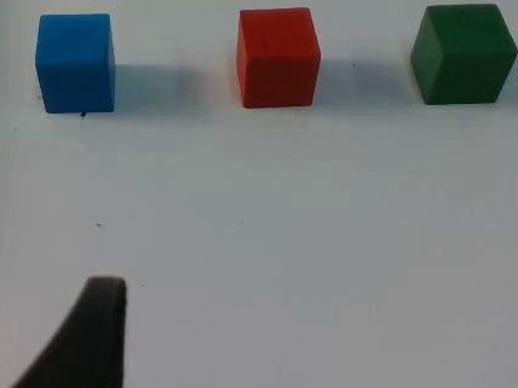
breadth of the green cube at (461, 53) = 0.07 m
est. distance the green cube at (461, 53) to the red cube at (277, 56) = 0.12 m
